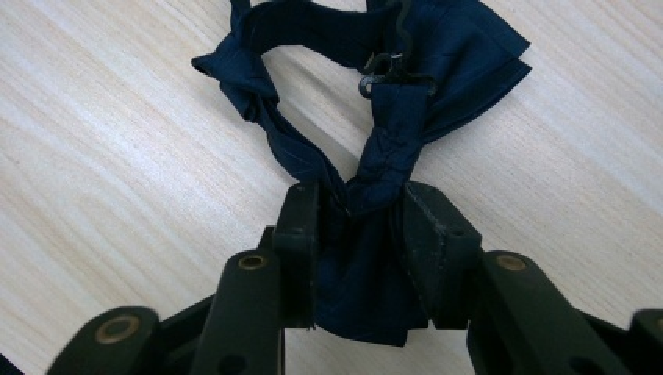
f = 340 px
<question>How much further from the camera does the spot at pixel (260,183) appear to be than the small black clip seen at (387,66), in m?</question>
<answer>0.028 m</answer>
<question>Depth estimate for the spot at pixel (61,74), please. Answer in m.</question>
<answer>0.122 m</answer>
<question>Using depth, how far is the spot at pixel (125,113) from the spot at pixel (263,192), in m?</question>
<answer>0.057 m</answer>
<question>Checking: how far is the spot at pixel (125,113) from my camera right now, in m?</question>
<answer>0.120 m</answer>
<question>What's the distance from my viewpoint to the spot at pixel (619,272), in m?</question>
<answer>0.112 m</answer>
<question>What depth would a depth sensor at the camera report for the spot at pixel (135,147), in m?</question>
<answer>0.120 m</answer>
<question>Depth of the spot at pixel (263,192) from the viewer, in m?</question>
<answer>0.118 m</answer>
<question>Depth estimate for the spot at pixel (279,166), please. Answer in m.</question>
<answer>0.118 m</answer>
